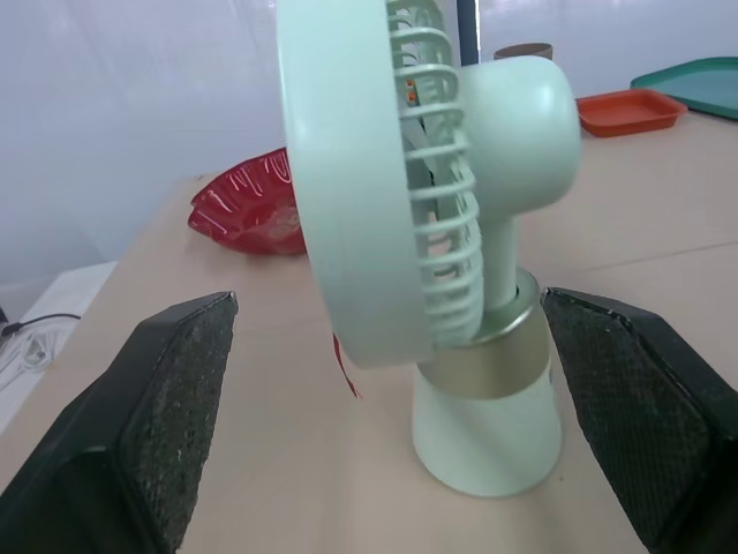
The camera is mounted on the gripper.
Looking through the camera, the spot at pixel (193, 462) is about 7 cm away.
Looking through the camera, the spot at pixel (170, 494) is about 7 cm away.
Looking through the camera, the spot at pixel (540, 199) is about 14 cm away.
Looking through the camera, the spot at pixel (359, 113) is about 8 cm away.
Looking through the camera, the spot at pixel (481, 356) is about 18 cm away.
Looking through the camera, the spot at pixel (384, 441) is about 25 cm away.
